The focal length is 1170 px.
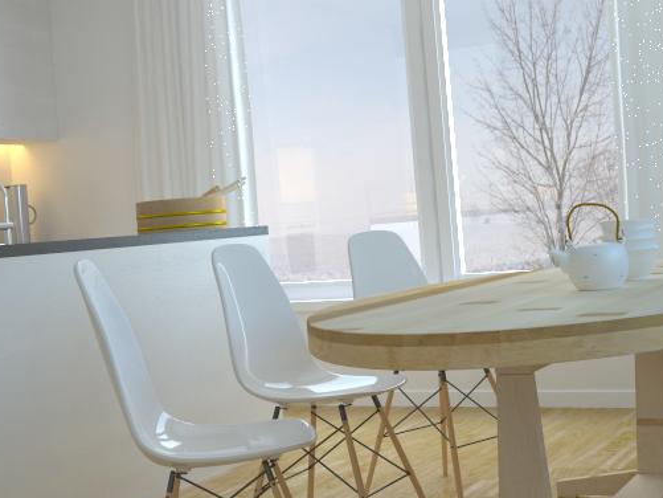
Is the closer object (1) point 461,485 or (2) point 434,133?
(1) point 461,485

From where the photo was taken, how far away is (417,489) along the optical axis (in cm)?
344

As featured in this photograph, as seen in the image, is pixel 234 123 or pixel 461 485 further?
pixel 234 123

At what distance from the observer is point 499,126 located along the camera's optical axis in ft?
18.6

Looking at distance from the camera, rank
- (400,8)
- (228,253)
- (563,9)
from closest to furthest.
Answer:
(228,253) → (563,9) → (400,8)

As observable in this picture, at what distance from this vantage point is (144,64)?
21.2ft

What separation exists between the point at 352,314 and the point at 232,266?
87 cm

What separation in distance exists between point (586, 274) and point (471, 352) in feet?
2.67

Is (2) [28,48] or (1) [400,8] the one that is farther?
(2) [28,48]

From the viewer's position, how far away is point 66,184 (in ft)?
22.4

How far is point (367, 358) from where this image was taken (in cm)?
221

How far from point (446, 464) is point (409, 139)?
6.92ft

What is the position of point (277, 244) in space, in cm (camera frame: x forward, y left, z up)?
(630, 29, 3)

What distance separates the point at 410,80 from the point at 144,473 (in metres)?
2.57

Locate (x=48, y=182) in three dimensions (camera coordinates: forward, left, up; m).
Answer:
(6.90, 1.68, 0.40)

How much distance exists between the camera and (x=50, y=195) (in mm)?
6897

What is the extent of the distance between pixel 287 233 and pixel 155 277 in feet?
6.66

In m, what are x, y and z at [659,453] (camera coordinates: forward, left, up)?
(3.63, -1.00, -0.62)

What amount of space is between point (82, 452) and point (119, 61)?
10.7ft

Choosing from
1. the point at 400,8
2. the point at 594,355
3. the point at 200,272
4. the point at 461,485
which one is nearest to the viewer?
the point at 594,355

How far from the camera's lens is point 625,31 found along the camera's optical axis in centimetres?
523

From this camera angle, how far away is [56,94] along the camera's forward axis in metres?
6.84

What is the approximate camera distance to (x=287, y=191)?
6254 millimetres
